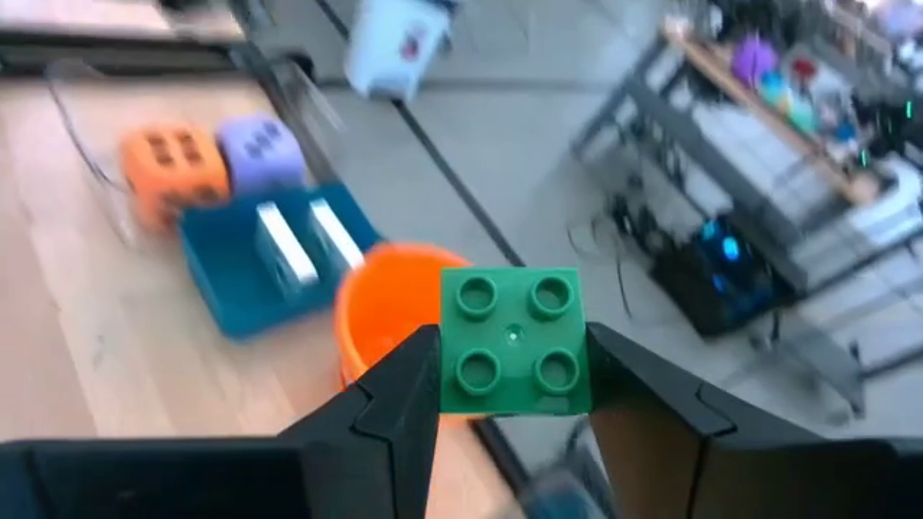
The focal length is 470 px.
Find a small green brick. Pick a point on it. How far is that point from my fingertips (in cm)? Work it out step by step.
Where the fingertips would meet: at (508, 341), depth ≈ 10.9 cm
Small green brick: at (514, 325), depth ≈ 10.2 cm
Forward = object depth − fingertip depth = 10.2 − 10.9 = -0.7 cm
Right of the fingertips ≈ 0.0 cm
Down from the fingertips ≈ -0.5 cm
Distance = √(forward² + right² + down²) = √((-0.7)² + 0.0² + (-0.5)²) = 0.9 cm
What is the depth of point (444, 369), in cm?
9.7
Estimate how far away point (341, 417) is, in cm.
6.3
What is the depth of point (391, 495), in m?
0.061
